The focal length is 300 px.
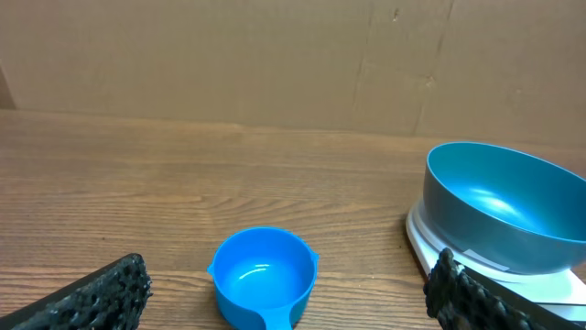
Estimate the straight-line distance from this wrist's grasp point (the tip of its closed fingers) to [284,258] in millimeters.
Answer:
201

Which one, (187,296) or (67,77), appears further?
(67,77)

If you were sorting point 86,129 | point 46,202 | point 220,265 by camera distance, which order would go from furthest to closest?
point 86,129 > point 46,202 > point 220,265

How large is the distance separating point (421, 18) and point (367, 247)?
43.7 cm

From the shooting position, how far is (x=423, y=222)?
1.078 ft

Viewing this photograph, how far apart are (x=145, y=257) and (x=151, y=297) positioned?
0.166 feet

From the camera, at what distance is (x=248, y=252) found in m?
0.284

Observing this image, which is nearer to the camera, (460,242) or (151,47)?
(460,242)

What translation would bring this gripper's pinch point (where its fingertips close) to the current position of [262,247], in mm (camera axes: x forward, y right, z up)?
(193, -30, -45)

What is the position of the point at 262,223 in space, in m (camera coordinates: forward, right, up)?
(0.361, -0.039, -0.069)

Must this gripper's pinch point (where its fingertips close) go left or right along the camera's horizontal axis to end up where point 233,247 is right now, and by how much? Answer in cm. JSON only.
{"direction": "left", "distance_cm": 5.4}

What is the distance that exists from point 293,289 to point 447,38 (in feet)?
1.754

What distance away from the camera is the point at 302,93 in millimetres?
591

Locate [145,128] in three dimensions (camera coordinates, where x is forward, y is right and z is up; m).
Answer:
(0.556, -0.280, 0.069)

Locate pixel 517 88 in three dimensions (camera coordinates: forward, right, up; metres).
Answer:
(0.607, 0.461, 0.159)

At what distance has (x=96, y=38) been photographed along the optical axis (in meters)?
0.526

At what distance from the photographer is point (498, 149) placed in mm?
357

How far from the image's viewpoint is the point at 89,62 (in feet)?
1.786

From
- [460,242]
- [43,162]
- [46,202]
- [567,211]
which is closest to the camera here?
[460,242]

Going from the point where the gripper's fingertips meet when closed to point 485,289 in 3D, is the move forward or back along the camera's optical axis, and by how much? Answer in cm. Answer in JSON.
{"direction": "back", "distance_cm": 2.3}

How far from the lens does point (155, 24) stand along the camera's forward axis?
0.519 meters

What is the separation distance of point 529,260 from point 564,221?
0.106 metres

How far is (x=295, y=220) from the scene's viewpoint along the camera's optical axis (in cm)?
37.0

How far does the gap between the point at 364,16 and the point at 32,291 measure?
58.6 centimetres

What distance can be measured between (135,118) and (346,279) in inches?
20.17

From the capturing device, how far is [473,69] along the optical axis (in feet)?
1.916

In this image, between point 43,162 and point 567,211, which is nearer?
point 567,211
